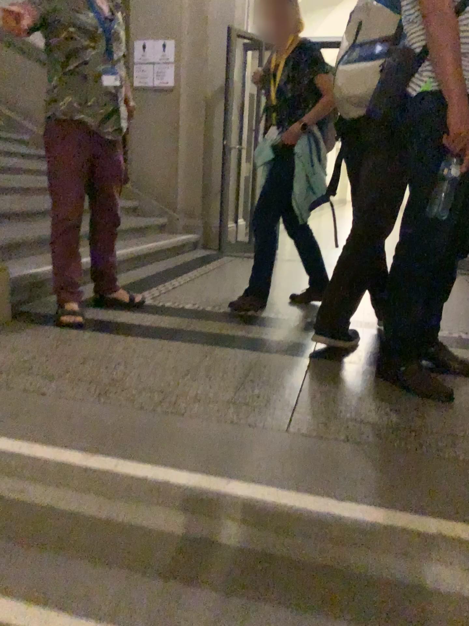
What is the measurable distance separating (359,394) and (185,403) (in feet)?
1.90

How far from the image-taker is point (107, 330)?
2291 mm

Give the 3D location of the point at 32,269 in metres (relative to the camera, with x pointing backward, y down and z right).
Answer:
(-3.06, -0.22, -1.18)

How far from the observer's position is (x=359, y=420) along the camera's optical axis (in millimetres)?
1535

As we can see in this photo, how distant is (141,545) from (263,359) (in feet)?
3.14

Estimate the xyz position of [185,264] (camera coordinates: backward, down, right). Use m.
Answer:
(-4.17, -0.34, -0.38)

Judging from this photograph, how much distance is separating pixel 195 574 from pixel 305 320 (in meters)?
1.65

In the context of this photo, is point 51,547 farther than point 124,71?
No

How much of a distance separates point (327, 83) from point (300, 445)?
1952 millimetres

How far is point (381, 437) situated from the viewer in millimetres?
1433

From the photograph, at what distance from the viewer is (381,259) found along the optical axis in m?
2.08

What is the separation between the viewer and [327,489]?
118cm

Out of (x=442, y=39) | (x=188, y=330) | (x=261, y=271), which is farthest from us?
(x=261, y=271)

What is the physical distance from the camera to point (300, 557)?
1164 millimetres

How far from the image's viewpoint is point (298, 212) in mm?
2887

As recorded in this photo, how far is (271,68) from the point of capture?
2.76 meters

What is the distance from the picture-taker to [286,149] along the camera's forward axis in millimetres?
2783

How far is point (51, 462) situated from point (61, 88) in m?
1.74

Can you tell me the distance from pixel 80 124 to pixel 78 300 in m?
0.81

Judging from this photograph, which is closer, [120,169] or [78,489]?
[78,489]

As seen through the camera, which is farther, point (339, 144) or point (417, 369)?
point (339, 144)

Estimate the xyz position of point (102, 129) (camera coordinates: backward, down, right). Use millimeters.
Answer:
(-2451, -828, -615)

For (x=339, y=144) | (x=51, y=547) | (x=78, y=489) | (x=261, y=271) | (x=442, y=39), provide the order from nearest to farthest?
(x=51, y=547) < (x=78, y=489) < (x=442, y=39) < (x=339, y=144) < (x=261, y=271)
